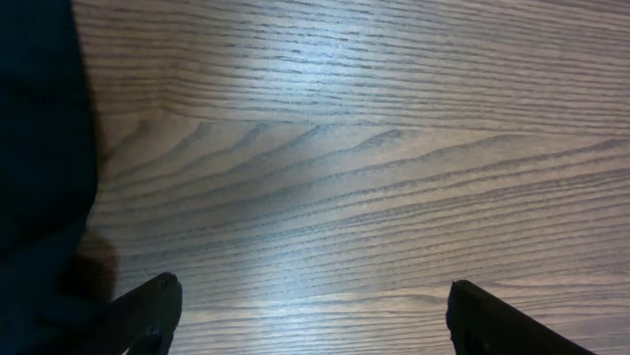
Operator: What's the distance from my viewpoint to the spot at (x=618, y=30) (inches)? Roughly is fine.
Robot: 9 inches
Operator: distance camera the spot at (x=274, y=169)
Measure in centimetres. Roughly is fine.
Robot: 20 centimetres
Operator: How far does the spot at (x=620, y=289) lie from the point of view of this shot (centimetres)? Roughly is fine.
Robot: 30 centimetres
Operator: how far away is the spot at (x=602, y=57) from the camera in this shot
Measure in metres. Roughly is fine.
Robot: 0.22 metres
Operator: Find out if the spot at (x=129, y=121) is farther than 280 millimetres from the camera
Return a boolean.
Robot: false
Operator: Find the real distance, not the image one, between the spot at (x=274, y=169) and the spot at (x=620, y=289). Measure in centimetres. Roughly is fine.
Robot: 34 centimetres
